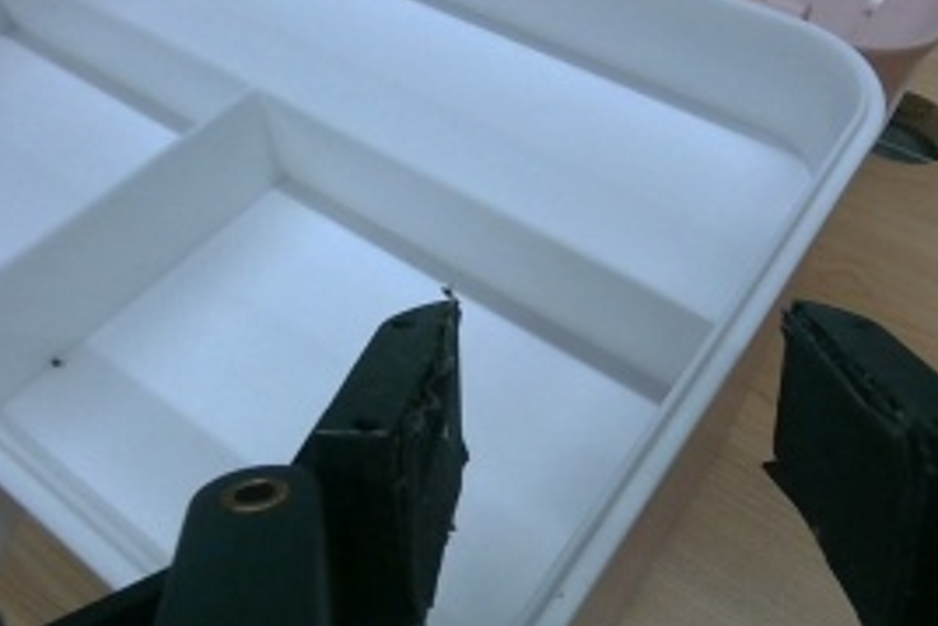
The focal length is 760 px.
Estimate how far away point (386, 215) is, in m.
0.262
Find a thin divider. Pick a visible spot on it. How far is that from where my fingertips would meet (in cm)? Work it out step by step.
Where the fingertips would meet: at (618, 355), depth ≈ 11.2 cm
Thin divider: at (57, 292), depth ≈ 23.4 cm
Ahead = object depth − fingertip depth = 23.4 − 11.2 = 12.2 cm
Right of the fingertips ≈ -16.4 cm
Down from the fingertips ≈ -1.2 cm
Total distance = √(ahead² + right² + down²) = √(12.2² + (-16.4)² + (-1.2)²) = 20.5 cm
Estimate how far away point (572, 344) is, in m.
0.239
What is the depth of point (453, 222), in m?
0.244
